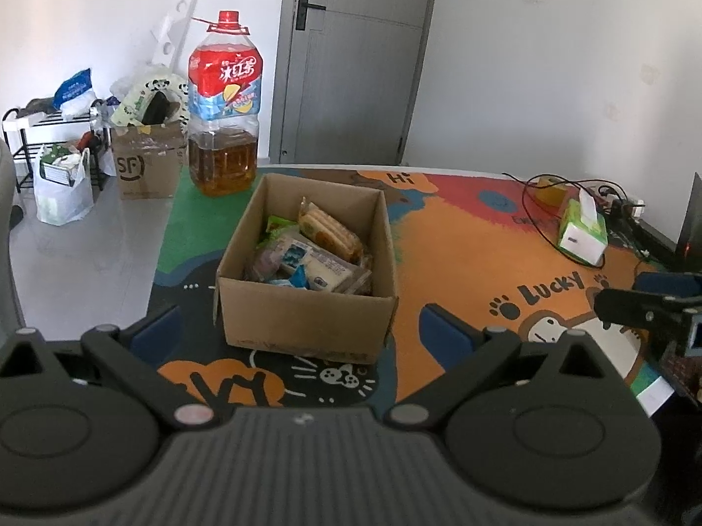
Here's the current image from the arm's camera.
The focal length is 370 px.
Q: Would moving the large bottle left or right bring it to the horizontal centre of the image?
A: Right.
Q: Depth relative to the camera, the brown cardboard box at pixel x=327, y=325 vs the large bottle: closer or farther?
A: Closer.
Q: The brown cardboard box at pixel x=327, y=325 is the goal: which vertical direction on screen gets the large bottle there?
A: Down.
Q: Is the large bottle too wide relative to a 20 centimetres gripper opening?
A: No.
